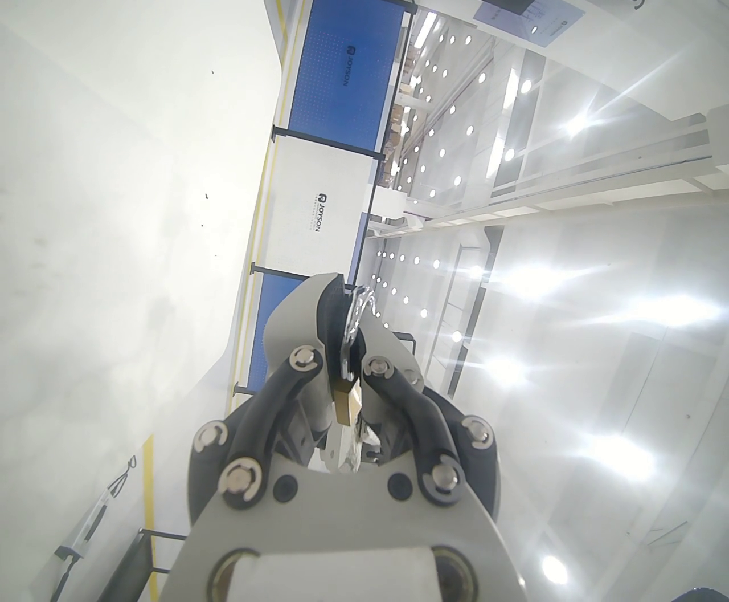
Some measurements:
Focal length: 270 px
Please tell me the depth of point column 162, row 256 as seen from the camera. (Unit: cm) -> 28.0 cm.
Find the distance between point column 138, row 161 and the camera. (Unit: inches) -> 8.2 in.
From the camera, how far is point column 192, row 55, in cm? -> 23.6 cm.
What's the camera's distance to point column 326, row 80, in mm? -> 2563 mm.
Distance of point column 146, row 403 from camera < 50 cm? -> Yep.
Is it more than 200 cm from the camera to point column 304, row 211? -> Yep.
